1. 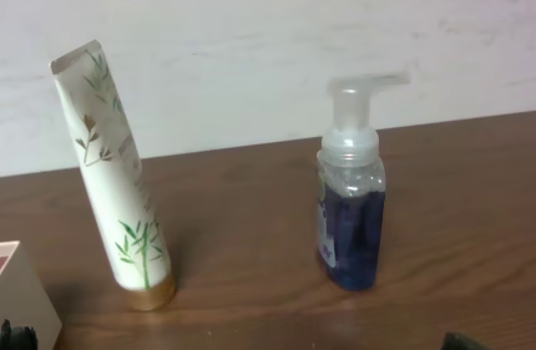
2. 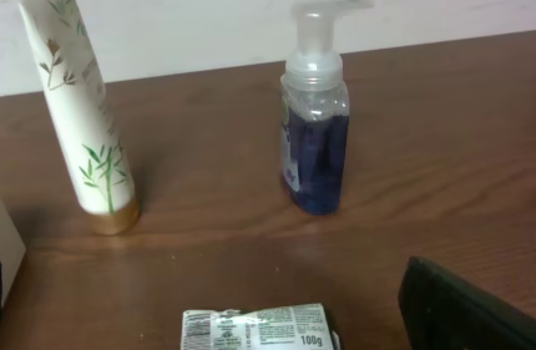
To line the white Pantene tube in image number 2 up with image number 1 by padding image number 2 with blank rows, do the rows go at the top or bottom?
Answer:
top
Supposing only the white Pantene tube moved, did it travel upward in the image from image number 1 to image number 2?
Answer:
yes
